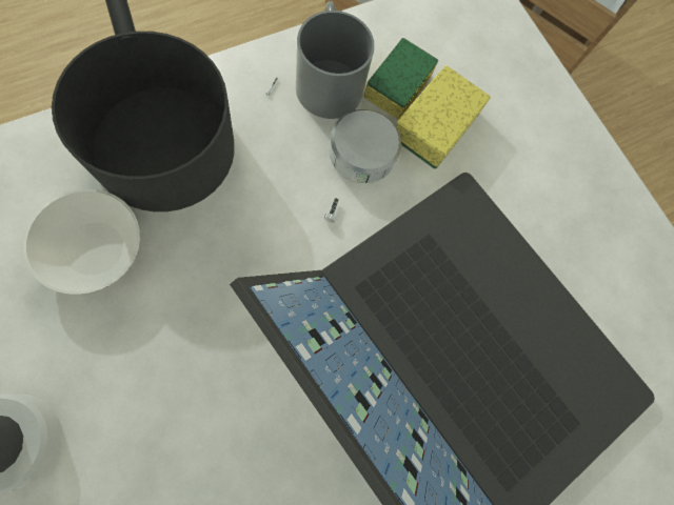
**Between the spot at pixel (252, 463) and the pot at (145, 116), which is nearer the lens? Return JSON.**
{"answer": "spot at pixel (252, 463)"}

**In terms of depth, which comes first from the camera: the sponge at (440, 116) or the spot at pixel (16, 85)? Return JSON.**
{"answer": "sponge at (440, 116)"}

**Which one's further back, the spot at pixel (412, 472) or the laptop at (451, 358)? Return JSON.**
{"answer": "laptop at (451, 358)"}

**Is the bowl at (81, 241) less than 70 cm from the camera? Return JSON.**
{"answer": true}

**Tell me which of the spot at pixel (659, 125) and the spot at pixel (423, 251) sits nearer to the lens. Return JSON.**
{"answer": "spot at pixel (423, 251)"}

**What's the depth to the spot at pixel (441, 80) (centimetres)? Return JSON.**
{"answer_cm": 59.1}

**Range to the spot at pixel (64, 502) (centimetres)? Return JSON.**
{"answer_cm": 45.9}

